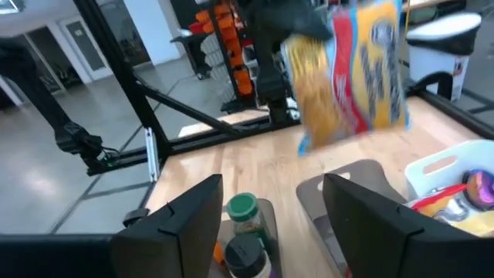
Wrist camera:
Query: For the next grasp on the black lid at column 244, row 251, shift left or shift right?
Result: left
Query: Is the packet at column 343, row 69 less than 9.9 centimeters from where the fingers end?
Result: no
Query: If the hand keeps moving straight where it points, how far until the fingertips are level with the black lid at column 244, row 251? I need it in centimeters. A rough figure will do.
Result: 12 centimeters
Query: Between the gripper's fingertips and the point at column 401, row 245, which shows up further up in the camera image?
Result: the gripper's fingertips
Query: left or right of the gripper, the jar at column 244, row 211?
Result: left
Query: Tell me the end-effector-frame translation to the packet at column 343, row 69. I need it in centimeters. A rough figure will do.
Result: right: 8 centimeters / up: 4 centimeters / forward: 14 centimeters
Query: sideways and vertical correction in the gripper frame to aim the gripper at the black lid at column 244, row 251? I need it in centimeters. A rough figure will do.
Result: left: 2 centimeters / down: 16 centimeters
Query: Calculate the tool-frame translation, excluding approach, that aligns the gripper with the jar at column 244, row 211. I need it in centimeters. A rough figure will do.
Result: left: 2 centimeters / down: 15 centimeters
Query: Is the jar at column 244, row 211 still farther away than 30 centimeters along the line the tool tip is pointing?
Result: no
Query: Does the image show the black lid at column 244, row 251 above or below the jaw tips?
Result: below
